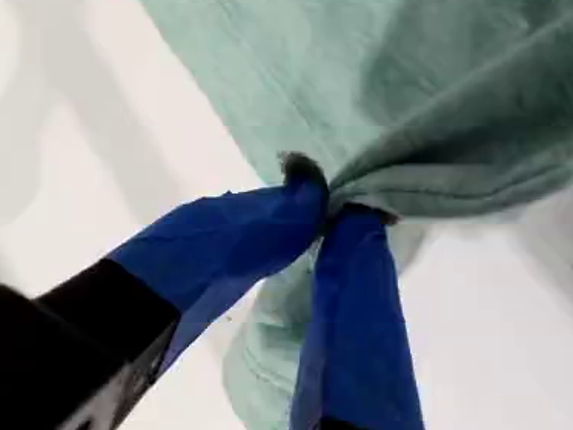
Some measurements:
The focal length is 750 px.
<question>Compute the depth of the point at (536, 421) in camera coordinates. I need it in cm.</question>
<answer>21.3 cm.</answer>
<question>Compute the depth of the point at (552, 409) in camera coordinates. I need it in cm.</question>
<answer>20.9 cm.</answer>
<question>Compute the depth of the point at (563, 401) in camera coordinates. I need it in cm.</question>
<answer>20.6 cm.</answer>
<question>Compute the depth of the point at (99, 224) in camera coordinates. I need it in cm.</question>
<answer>32.5 cm.</answer>
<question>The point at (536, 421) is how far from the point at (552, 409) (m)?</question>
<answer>0.007 m.</answer>
